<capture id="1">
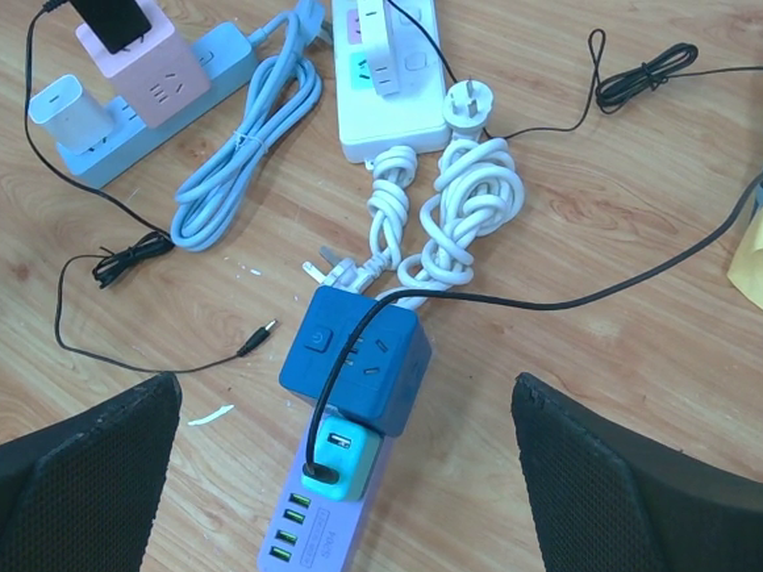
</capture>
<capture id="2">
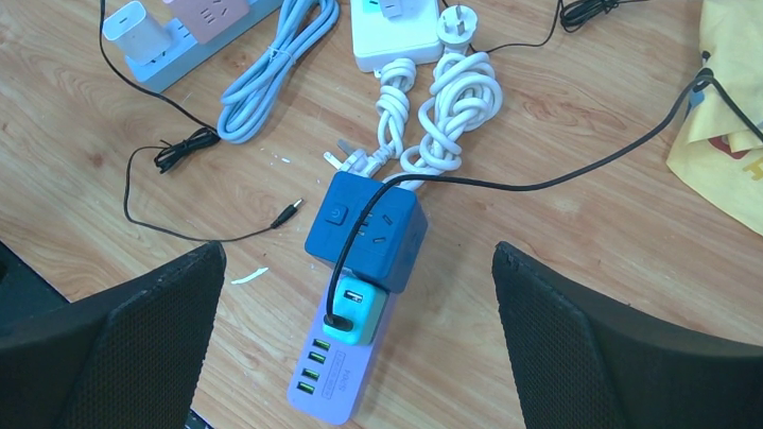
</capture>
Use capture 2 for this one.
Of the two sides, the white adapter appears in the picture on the left.
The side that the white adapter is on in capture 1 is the left.
